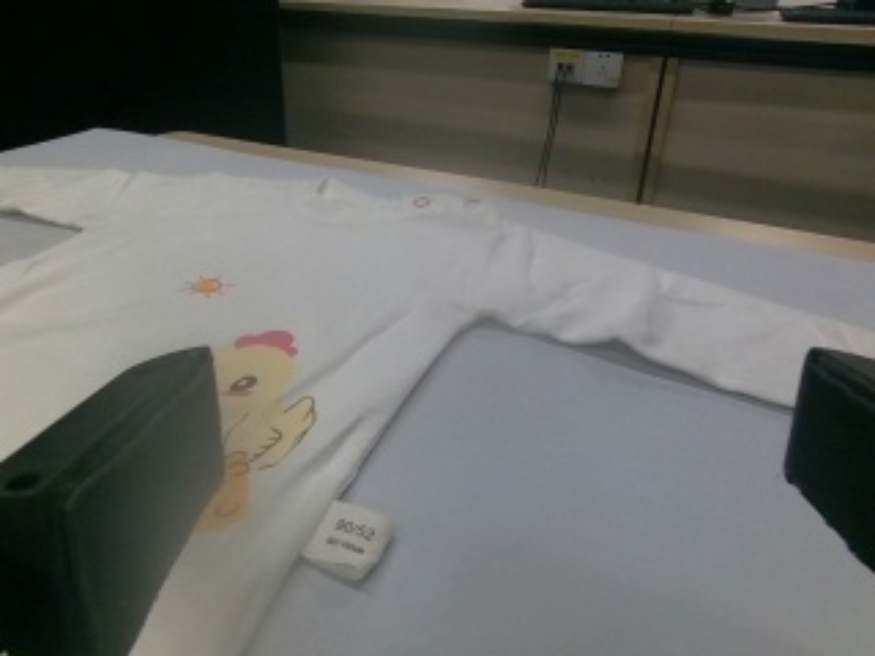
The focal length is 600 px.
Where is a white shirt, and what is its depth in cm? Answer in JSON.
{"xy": [116, 340], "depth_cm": 27.9}
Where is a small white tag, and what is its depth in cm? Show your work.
Position in the image: (348, 539)
Opposite edges: (331, 573), (367, 512)
Size in pixels = sqrt((367 - 331)**2 + (573 - 512)**2) = 71 px
Real size ~ 2.2 cm
Depth = focal length * real size / size in pixels = 600 * 2.2 / 71 = 18.6 cm
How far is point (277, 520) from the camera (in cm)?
19.0
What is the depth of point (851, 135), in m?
1.258
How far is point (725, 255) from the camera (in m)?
0.382
